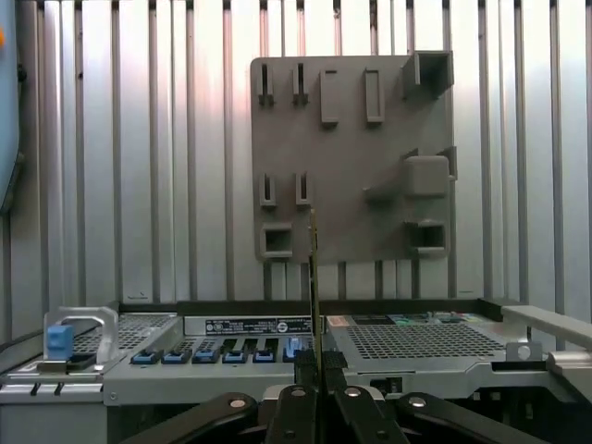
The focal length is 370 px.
**Question:** Of the spot at (552, 164) and the spot at (427, 359), which sits deeper in the scene?
**Answer:** the spot at (552, 164)

**Question:** Of the spot at (368, 143) and the spot at (71, 327), which sits deeper in the scene?
**Answer:** the spot at (368, 143)

**Question:** Of the spot at (104, 30) and the spot at (386, 390), which sits deeper in the scene?
**Answer:** the spot at (104, 30)

**Question:** What is the direct line distance between the spot at (552, 164) and the spot at (427, 359) (meters)?
**Answer:** roughly 0.291 metres

**Question:** Estimate the distance between the camera and the spot at (432, 265). (Unit: meters)
**Answer:** roughly 0.393 metres

**Question:** Find the real distance, not the image one, between the spot at (432, 265) and the spot at (71, 327). (Unit: meters)
**Answer:** roughly 0.333 metres

